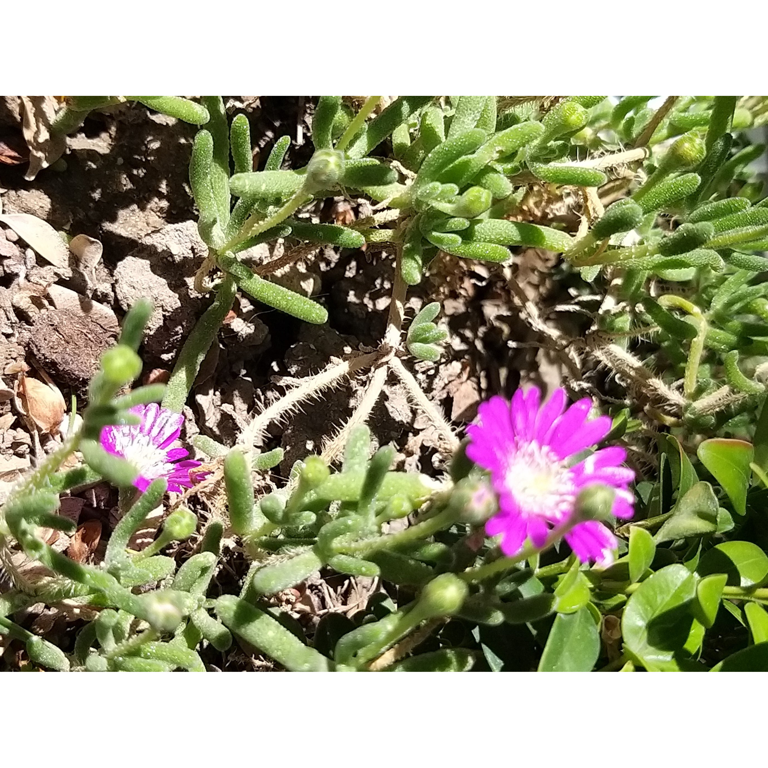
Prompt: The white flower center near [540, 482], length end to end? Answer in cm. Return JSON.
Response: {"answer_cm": 1.1}

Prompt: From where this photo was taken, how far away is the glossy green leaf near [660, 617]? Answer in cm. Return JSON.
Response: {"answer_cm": 16.5}

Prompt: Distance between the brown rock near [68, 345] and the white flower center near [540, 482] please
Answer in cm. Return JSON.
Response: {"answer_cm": 8.2}

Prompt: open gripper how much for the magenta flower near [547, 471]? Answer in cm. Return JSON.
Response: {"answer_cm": 2.7}

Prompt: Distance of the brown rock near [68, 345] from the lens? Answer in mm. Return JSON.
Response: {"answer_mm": 189}

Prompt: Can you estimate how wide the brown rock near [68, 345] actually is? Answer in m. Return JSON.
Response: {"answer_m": 0.013}

